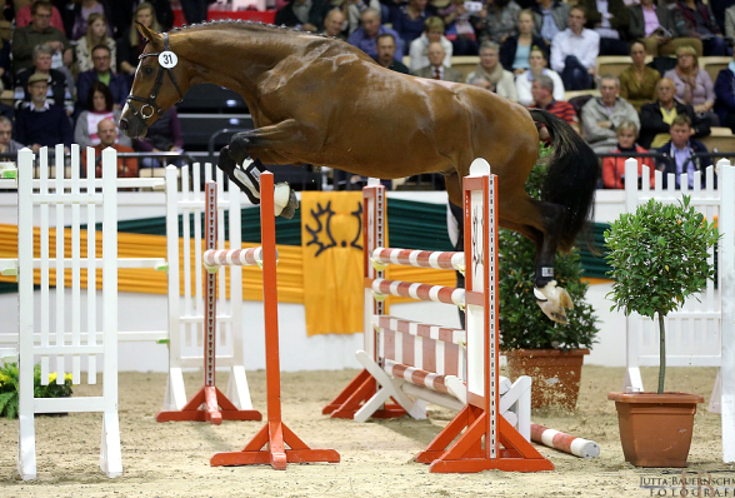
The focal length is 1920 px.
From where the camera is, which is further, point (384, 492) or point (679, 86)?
point (679, 86)

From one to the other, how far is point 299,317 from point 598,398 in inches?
147

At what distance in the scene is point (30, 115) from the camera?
16582 mm

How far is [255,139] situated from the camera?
835 centimetres

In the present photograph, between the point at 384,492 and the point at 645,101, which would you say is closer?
the point at 384,492

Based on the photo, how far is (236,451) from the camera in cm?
832

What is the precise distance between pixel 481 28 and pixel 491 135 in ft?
37.0

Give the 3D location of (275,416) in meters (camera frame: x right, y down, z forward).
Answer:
(-0.36, 0.66, 7.59)

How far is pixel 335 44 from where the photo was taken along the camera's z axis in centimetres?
899

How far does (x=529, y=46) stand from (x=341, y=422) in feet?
31.4

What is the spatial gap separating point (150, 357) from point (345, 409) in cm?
452

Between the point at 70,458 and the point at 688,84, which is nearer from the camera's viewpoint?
the point at 70,458

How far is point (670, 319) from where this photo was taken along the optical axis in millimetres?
11513

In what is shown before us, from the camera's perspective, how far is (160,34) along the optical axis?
28.8 feet

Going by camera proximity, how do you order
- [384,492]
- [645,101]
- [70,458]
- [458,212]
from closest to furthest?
[384,492]
[70,458]
[458,212]
[645,101]

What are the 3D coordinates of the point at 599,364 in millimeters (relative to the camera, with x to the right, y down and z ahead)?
(1919, 957, 15881)

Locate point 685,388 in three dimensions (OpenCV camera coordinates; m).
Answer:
(2.15, 0.94, 12.97)

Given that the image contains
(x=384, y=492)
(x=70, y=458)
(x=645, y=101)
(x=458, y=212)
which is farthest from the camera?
(x=645, y=101)

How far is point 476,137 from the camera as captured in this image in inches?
371

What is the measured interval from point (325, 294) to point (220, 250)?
17.3 feet

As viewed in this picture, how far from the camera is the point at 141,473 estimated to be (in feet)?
24.4

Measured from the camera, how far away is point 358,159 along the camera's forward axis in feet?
29.1

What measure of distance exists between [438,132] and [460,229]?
65.8 inches
